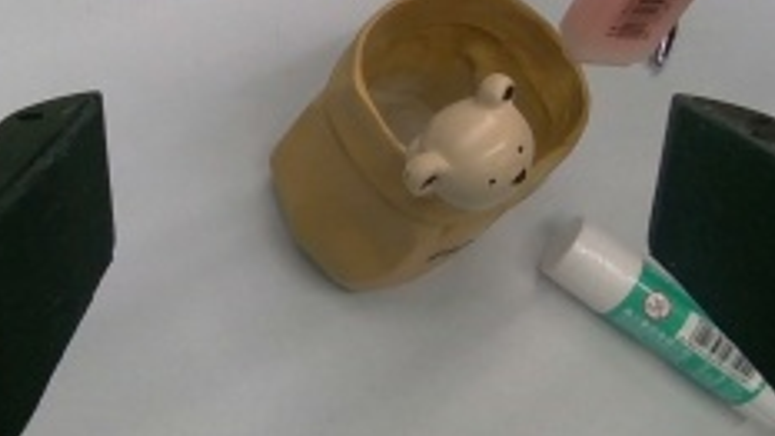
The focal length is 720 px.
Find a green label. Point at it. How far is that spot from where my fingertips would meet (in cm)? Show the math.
Where the fingertips would meet: pixel (400, 142), depth: about 11.2 cm
Green label: pixel (660, 321), depth: about 25.1 cm
Ahead = object depth - fingertip depth = 25.1 - 11.2 = 13.9 cm
Right of the fingertips: about 10.3 cm
Down from the fingertips: about 6.5 cm
Total distance = sqrt(ahead^2 + right^2 + down^2) = sqrt(13.9^2 + 10.3^2 + 6.5^2) = 18.5 cm
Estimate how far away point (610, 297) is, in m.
0.255
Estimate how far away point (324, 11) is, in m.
0.304
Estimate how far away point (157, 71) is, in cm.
27.0
